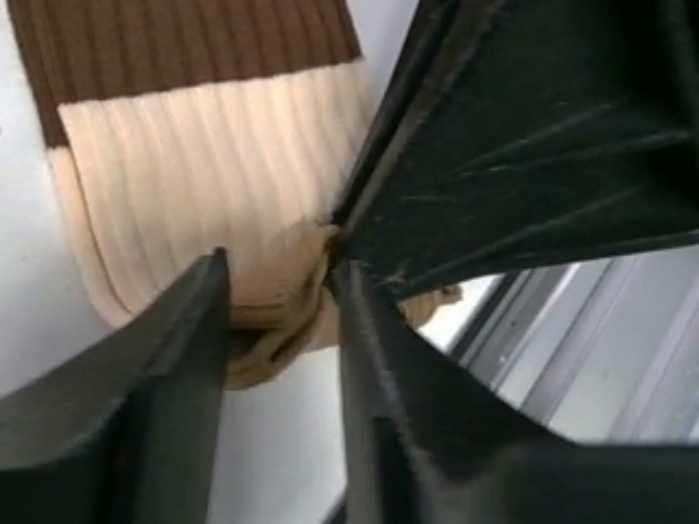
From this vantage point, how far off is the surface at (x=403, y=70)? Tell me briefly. The surface at (x=403, y=70) appears at a camera distance of 17.5 cm.
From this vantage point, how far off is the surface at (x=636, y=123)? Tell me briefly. The surface at (x=636, y=123) appears at a camera distance of 15.2 cm.
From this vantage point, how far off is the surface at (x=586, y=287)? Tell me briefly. The surface at (x=586, y=287) appears at a camera distance of 25.2 cm.
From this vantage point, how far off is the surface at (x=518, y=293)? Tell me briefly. The surface at (x=518, y=293) appears at a camera distance of 23.9 cm.
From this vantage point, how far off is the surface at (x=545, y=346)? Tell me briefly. The surface at (x=545, y=346) appears at a camera distance of 23.8 cm.
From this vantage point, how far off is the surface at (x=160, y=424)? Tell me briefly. The surface at (x=160, y=424) appears at a camera distance of 9.1 cm.
